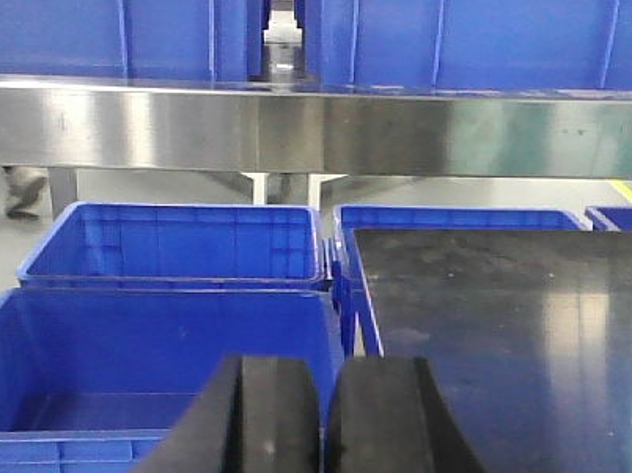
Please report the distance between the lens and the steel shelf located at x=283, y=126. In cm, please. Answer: about 56.4 cm
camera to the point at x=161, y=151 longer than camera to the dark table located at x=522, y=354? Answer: yes
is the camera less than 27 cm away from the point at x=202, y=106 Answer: no
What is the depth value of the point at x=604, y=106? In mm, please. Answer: about 572 mm
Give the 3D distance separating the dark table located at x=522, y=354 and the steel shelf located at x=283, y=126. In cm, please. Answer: about 23.8 cm
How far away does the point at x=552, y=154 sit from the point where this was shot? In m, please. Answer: about 0.584 m
